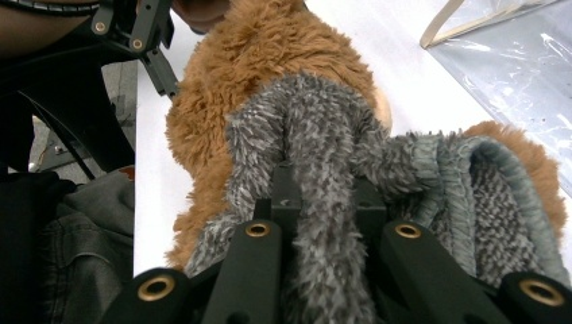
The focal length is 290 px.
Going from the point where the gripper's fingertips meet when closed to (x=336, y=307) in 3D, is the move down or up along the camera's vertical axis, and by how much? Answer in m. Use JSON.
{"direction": "down", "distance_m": 0.023}

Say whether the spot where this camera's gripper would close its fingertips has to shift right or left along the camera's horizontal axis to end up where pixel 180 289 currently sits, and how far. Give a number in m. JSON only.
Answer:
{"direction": "left", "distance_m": 0.029}

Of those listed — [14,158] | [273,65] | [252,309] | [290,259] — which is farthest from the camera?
[14,158]

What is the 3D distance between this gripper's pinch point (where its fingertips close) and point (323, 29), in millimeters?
105

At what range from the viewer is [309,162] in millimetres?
85

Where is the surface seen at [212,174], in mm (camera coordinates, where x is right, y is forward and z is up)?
(-39, 154, -7)

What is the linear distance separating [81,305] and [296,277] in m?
0.29

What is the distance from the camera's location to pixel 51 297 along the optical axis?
9.98 inches

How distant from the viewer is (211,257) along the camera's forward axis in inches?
3.31

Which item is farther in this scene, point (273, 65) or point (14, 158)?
point (14, 158)

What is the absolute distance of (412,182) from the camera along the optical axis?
8.8cm

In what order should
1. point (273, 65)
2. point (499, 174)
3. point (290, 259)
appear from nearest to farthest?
point (290, 259) < point (499, 174) < point (273, 65)

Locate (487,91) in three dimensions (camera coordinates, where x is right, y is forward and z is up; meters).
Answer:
(0.177, 0.255, 0.062)

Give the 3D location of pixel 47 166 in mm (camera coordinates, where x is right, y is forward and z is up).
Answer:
(-1008, 1231, -21)

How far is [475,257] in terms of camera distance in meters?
0.09

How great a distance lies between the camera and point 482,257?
8.8 centimetres

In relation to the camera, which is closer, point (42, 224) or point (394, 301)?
point (394, 301)

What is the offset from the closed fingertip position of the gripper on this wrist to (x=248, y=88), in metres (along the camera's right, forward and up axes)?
(-0.030, 0.053, 0.048)

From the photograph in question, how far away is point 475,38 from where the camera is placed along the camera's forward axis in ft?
0.96

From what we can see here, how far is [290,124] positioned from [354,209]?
0.132ft

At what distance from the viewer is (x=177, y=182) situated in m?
0.26

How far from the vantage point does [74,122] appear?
1.426 ft

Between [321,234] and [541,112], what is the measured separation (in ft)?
0.86

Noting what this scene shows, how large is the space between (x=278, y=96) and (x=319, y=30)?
0.08 m

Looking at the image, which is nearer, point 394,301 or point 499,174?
point 394,301

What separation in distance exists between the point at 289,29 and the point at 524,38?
26.0 cm

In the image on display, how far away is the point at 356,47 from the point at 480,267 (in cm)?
27.6
